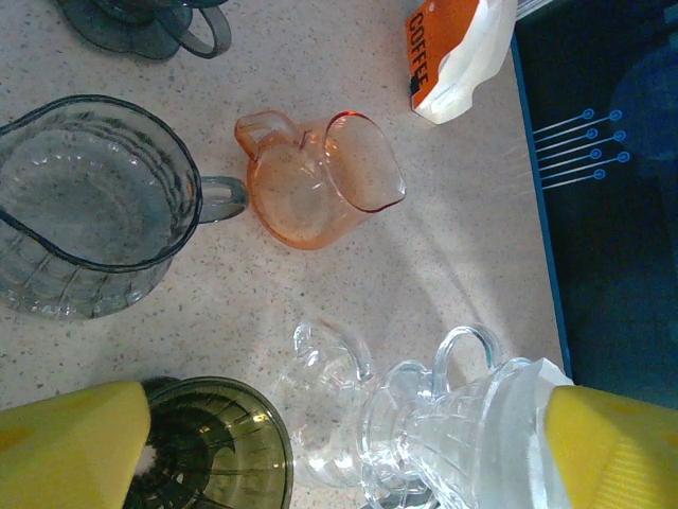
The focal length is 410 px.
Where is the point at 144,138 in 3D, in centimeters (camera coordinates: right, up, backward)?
(-9.8, 5.8, -20.6)

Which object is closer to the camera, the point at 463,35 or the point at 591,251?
the point at 463,35

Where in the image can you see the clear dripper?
(445, 435)

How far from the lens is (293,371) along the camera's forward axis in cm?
33.1

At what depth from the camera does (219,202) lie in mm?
226

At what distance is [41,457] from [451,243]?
1.628ft

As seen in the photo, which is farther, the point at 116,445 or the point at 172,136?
the point at 172,136

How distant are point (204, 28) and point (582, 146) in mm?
677

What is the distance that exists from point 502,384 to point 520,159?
0.60 metres

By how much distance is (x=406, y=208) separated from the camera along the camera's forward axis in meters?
0.47

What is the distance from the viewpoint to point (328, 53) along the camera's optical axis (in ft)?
1.37

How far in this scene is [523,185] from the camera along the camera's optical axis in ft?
2.31

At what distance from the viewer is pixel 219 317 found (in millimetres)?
296

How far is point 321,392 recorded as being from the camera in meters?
0.35

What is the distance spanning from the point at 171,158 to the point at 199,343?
133 mm

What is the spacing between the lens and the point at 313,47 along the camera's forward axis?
1.324ft

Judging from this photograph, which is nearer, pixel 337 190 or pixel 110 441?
pixel 110 441

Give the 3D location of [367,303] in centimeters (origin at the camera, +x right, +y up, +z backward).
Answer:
(2.7, -4.8, -40.0)
